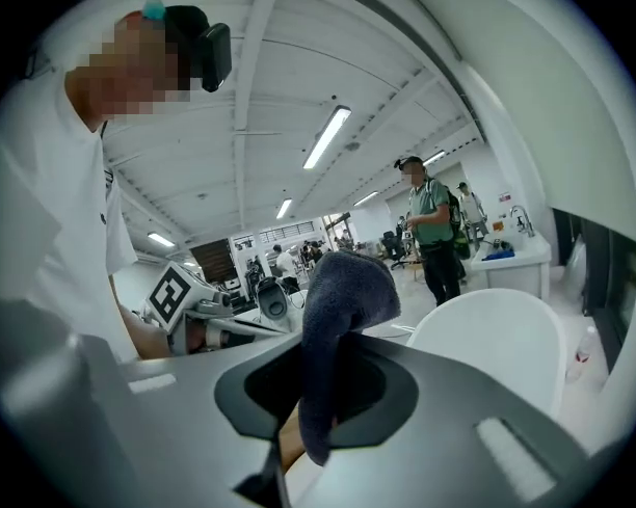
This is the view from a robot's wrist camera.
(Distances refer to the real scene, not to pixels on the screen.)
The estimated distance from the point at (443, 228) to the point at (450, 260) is 0.324 meters.
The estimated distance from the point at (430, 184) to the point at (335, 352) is 1.554 meters.
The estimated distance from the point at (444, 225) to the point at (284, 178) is 2.948 meters.
